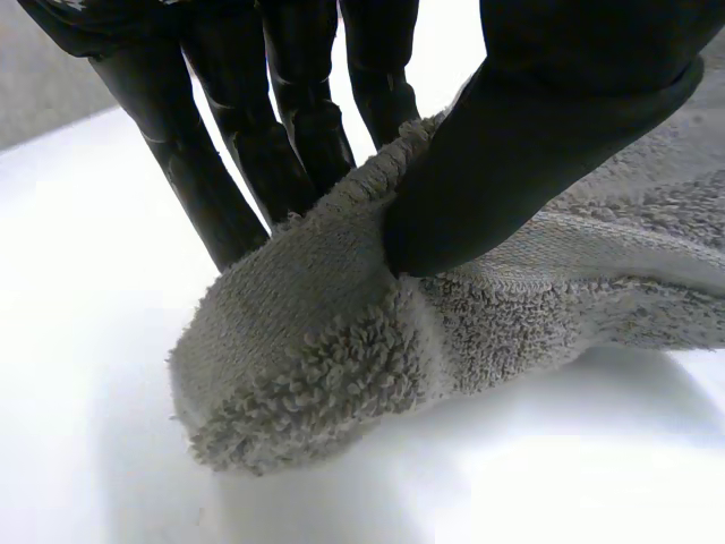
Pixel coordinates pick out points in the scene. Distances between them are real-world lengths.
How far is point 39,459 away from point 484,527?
21.8 cm

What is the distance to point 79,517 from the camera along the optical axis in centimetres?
19.8

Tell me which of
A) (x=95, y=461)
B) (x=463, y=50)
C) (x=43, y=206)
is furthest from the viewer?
(x=463, y=50)

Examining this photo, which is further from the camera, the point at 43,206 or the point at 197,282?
the point at 43,206

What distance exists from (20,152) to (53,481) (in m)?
0.487

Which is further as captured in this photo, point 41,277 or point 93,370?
point 41,277

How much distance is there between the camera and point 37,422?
0.791ft

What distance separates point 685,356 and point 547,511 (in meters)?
0.096

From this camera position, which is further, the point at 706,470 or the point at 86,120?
the point at 86,120

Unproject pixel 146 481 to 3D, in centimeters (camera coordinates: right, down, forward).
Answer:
(-10.0, 9.5, 20.4)

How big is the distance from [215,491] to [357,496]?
0.064 meters

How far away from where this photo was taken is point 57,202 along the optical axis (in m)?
0.427

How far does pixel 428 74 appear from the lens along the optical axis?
0.511 metres

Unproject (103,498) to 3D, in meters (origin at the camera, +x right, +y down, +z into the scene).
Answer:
(-0.119, 0.102, 0.202)

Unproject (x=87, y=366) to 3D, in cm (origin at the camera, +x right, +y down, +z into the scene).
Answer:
(-16.5, 5.4, 26.4)

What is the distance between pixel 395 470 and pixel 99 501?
0.137m

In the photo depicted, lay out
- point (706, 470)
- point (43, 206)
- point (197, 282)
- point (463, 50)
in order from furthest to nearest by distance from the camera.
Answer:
point (463, 50) > point (43, 206) > point (197, 282) > point (706, 470)

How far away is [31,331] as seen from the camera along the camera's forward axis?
0.297 metres

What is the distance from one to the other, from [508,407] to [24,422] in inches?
10.10

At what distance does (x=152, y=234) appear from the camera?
0.361 m

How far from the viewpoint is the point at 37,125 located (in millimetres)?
552

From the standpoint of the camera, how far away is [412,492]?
0.580ft

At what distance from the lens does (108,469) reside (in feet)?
0.696
